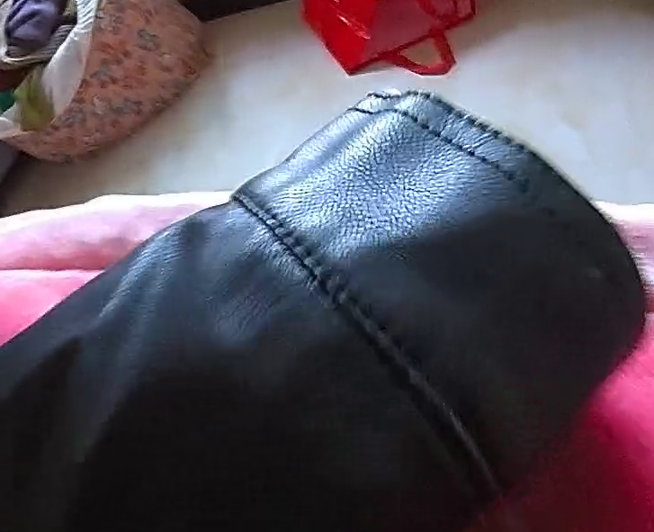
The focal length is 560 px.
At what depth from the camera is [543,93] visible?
81.7 cm

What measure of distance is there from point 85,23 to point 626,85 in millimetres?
1023

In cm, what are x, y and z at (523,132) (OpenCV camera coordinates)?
(29.6, -21.0, 78.6)

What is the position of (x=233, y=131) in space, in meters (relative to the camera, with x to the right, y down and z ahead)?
(-0.172, -0.264, 1.042)

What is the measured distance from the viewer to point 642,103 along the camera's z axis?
0.737 meters

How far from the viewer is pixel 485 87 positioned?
0.865 meters

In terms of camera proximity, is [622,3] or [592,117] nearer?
[592,117]

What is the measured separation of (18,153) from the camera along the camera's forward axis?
1.339 m

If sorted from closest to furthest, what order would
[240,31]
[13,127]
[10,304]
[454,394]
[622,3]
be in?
1. [454,394]
2. [10,304]
3. [622,3]
4. [13,127]
5. [240,31]

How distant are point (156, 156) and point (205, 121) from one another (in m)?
0.126

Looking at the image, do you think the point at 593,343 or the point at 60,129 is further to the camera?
the point at 60,129

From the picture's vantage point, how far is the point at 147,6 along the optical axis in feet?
3.708

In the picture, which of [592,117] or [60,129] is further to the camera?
[60,129]

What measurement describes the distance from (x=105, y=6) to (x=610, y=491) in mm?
1238

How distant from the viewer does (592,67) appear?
2.668 feet

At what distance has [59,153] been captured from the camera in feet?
3.927

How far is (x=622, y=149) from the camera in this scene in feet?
2.319

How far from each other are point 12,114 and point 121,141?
0.880 ft

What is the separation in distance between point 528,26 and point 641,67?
9.09 inches

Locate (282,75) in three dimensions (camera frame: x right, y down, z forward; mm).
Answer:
(-79, -397, 1094)

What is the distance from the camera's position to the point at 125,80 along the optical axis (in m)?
1.135

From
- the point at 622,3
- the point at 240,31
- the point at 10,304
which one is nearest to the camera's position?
the point at 10,304

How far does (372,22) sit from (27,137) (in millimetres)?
788
